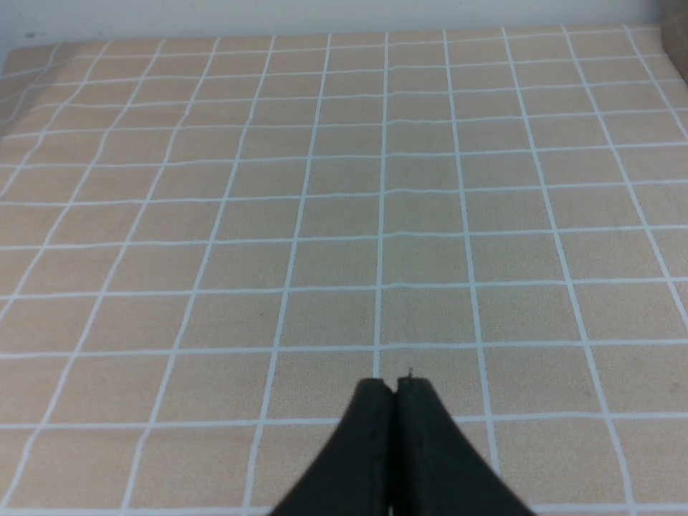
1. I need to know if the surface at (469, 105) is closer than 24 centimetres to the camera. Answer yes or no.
no
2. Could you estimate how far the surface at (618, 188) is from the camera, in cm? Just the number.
36.1
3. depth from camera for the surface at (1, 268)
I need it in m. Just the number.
0.350
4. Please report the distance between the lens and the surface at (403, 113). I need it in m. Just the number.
0.439
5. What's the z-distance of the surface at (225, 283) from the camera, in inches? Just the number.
13.0
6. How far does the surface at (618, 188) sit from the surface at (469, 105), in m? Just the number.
0.124
